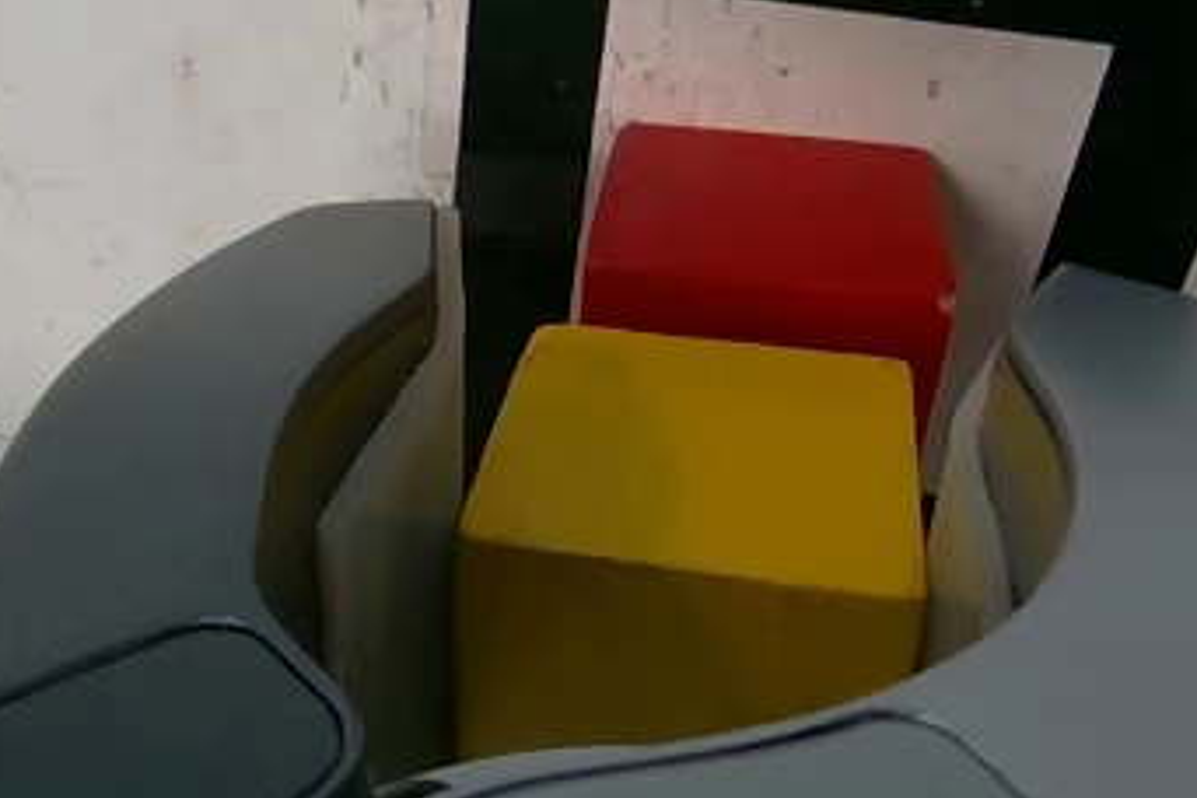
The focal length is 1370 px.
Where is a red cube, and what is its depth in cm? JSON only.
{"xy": [729, 232], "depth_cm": 15.6}
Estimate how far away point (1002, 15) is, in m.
0.164
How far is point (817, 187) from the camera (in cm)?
16.6
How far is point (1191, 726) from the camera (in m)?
0.064
